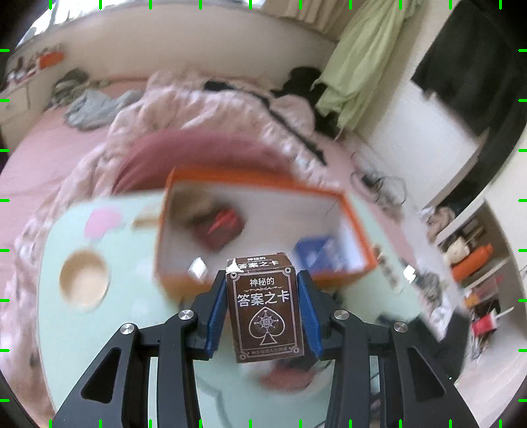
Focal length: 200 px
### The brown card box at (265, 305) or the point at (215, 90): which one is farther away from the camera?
the point at (215, 90)

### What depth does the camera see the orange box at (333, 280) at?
7.5 inches

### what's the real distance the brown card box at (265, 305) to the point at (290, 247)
6.4 inches

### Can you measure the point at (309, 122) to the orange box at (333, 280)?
33.1 inches

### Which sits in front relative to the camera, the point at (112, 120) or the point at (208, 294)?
the point at (208, 294)

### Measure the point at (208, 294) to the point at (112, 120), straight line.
33.2 inches

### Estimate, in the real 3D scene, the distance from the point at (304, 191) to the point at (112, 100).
38.2 inches

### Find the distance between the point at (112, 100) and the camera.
23.6 inches

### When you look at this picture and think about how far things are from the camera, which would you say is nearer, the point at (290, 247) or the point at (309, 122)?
the point at (290, 247)

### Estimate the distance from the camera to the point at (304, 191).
10.5 inches

